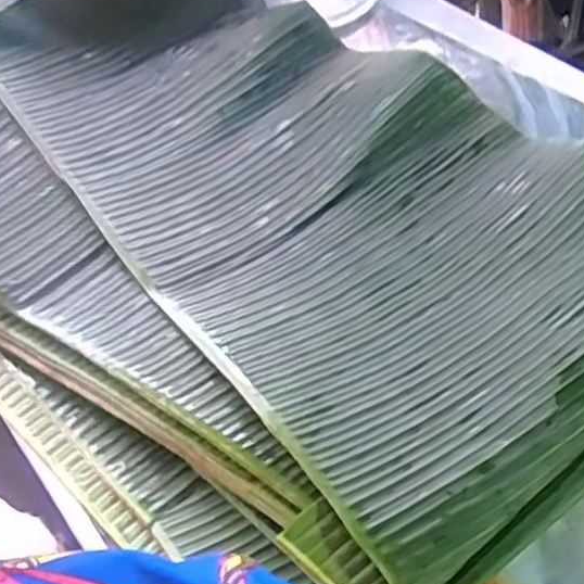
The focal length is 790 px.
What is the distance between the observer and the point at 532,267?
1.875 feet

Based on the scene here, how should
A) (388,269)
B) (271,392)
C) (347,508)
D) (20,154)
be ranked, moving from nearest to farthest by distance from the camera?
1. (347,508)
2. (271,392)
3. (388,269)
4. (20,154)

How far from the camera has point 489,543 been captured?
441 millimetres

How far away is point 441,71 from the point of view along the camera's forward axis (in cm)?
73.6

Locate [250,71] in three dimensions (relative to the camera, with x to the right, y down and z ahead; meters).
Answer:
(-0.034, -0.203, 0.820)

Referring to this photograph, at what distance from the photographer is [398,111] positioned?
72.9 cm

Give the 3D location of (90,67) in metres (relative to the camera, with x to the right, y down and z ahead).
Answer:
(-0.182, -0.201, 0.835)

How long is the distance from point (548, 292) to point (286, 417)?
205 millimetres

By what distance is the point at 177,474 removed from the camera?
542 millimetres

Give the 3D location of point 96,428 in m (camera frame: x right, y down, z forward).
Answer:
(-0.138, 0.100, 0.585)

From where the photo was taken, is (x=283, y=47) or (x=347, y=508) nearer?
(x=347, y=508)

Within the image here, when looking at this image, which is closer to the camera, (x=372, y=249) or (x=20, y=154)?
(x=372, y=249)

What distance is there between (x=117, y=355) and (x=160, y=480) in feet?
0.33

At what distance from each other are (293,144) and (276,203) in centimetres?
7.5

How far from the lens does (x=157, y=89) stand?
82.0 centimetres

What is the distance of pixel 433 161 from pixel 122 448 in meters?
0.36

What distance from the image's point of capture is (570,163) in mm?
634

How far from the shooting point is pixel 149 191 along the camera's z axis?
0.73m

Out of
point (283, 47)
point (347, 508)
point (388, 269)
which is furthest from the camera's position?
point (283, 47)

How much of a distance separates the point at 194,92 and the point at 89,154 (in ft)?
0.39

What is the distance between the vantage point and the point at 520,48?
31.55 inches

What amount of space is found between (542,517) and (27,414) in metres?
0.38

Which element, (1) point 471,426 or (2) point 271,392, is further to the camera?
(2) point 271,392
